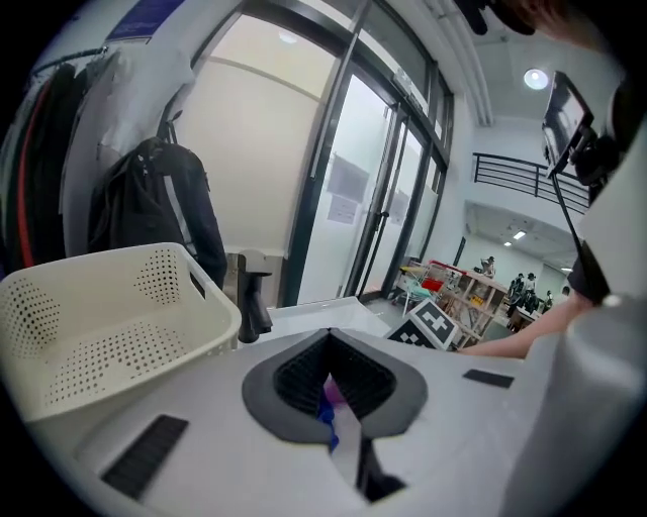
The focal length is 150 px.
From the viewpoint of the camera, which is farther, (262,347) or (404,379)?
(262,347)

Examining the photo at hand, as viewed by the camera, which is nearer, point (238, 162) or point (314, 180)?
point (238, 162)

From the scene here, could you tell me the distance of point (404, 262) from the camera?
2.36 m

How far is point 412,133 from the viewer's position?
1477mm

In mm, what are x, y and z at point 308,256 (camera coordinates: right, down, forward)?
(-149, 14, 1276)

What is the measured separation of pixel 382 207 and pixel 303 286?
3.749 ft

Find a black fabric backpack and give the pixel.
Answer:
(153,202)

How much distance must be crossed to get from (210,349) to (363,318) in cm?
40.5

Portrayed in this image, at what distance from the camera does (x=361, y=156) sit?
1.21 metres

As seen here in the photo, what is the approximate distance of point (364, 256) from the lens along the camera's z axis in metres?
1.65

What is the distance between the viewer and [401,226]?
1951 mm

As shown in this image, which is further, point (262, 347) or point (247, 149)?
point (247, 149)

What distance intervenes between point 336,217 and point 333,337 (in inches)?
49.57

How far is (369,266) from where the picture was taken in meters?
1.71

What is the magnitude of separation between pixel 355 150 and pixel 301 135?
49.4 cm

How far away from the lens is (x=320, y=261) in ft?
4.50

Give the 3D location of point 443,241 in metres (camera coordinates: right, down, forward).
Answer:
(2.185, -0.252, 2.456)

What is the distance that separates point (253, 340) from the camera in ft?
0.84
